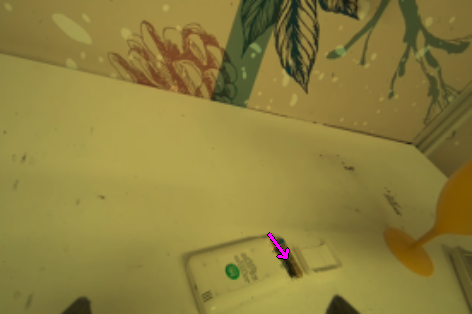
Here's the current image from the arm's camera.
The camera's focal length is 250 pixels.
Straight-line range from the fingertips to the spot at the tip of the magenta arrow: 21.8 cm.
